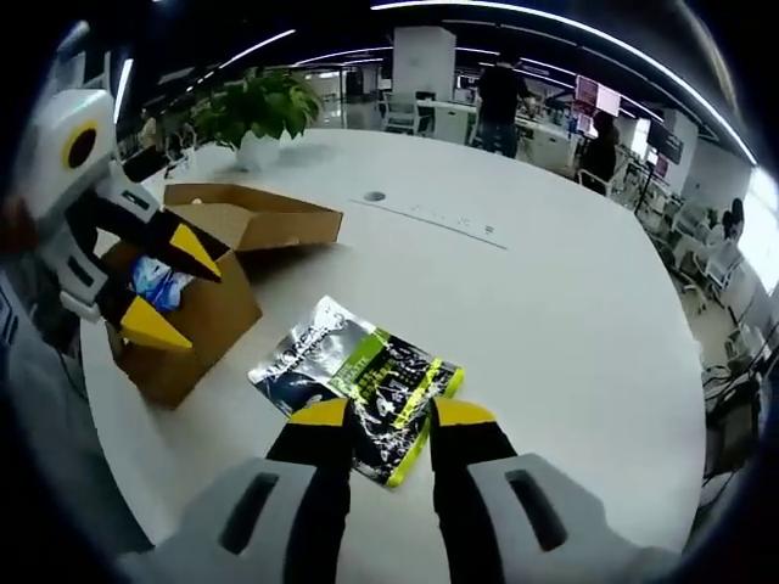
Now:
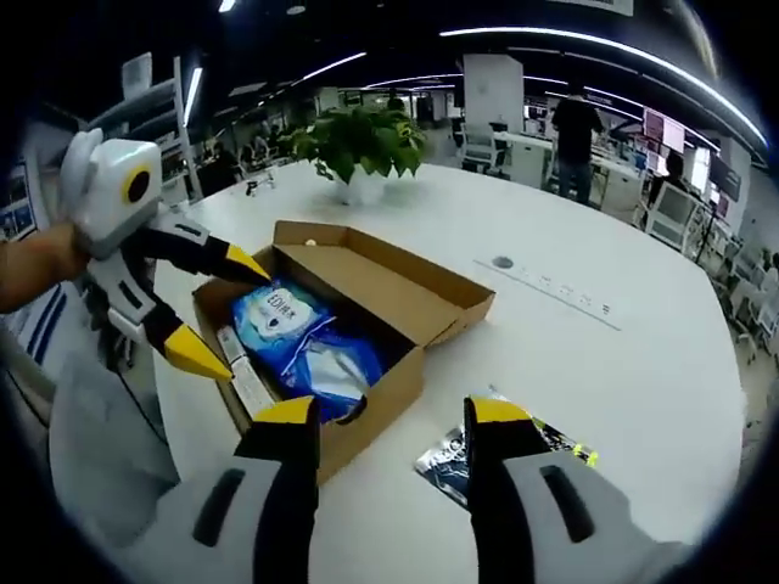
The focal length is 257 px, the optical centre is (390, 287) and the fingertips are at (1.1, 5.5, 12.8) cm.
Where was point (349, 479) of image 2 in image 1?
[197, 397]
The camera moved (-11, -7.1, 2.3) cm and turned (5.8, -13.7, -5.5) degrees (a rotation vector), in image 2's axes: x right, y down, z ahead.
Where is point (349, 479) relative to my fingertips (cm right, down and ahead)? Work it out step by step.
Match in image 1: (197, 397)
Lens distortion: too large to triangulate
Estimated depth ≈ 18.8 cm
Right of the camera ≈ -3.8 cm
Down from the camera ≈ 18.0 cm
From the fingertips = (right, down, depth) - fingertips = (-3.8, 18.0, 18.8) - (1.1, 5.5, 12.8) = (-4.9, 12.5, 6.0) cm
Between the fingers? no
